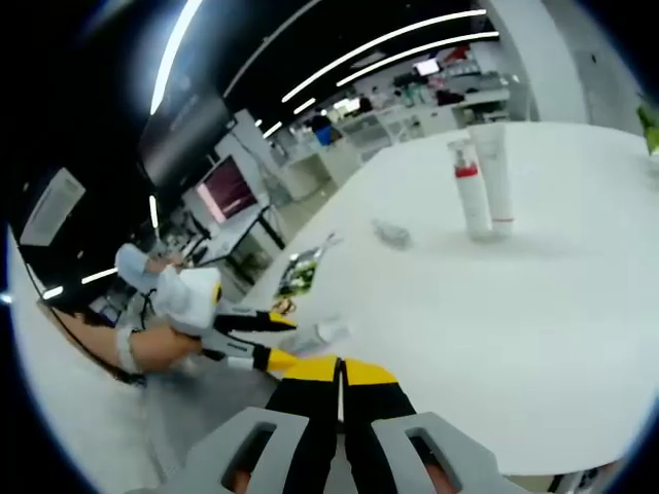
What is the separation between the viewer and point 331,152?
2691 millimetres

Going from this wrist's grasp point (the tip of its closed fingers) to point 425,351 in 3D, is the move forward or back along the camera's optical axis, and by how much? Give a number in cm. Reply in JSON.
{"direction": "forward", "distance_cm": 11.0}

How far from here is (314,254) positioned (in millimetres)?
557

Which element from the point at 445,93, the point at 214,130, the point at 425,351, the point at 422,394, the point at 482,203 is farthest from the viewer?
the point at 445,93

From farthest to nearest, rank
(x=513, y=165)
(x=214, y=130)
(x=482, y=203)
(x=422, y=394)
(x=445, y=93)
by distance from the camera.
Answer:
(x=445, y=93) → (x=214, y=130) → (x=513, y=165) → (x=482, y=203) → (x=422, y=394)

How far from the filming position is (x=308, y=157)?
333.4cm

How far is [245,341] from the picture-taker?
23.7 cm

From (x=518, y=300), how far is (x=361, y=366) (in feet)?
0.804

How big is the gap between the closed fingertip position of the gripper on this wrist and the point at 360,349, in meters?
0.178

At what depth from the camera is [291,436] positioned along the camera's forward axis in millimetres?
44

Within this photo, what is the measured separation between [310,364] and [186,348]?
211 millimetres

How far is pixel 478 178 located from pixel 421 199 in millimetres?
258

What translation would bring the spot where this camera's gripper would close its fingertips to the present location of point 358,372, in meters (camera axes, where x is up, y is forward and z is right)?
(0.003, -0.037, -0.004)

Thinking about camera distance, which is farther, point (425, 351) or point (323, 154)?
point (323, 154)

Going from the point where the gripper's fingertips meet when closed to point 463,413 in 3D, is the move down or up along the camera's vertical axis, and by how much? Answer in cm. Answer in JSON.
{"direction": "down", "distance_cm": 10.5}

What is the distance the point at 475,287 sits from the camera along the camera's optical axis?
264mm

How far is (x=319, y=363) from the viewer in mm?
92

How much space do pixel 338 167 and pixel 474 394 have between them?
2.992 metres

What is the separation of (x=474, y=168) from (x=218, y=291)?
0.369 m

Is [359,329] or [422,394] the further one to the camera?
[359,329]

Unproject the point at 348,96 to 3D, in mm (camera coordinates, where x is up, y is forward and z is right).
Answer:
(3535, 3834, 129)

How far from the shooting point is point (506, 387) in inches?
5.87

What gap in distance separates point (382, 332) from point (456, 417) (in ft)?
0.522

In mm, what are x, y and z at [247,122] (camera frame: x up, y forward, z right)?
(2829, 3637, -1994)

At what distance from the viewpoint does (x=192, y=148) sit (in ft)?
1.842

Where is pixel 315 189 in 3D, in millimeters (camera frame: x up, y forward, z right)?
(1174, 3649, -468)

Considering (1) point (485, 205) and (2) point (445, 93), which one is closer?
(1) point (485, 205)
